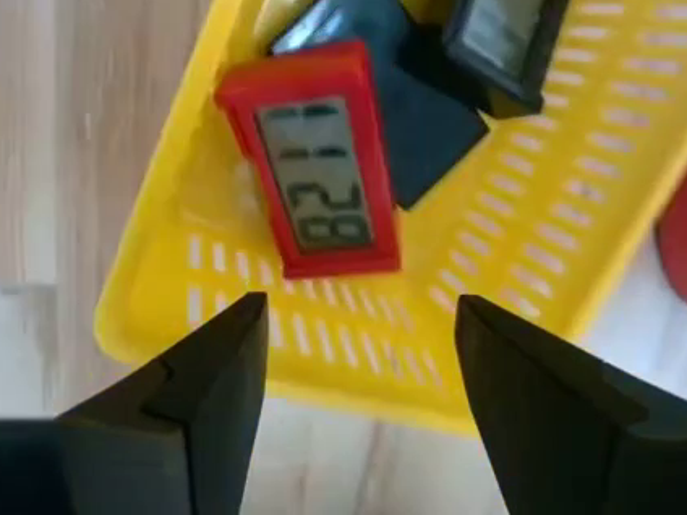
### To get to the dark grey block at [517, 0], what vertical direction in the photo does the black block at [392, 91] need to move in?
Up.

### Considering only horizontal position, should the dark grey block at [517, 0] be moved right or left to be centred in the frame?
Left.

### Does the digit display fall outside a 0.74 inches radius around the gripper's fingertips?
Yes.

